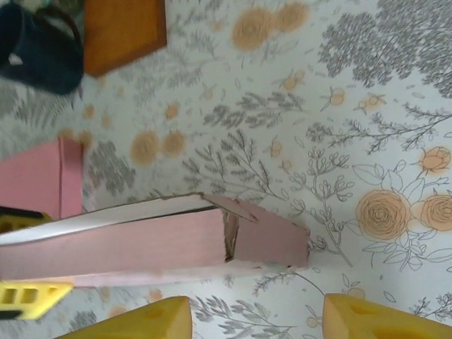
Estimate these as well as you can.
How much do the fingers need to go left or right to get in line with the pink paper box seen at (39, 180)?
Should be 261 mm left.
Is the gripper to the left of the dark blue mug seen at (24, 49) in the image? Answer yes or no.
no
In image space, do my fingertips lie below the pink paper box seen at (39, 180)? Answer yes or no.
Yes.
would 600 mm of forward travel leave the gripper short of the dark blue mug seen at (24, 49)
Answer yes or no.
no
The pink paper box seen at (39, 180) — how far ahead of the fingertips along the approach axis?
Looks like 299 mm.
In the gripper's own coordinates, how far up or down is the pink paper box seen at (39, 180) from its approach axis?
Shift 93 mm down.
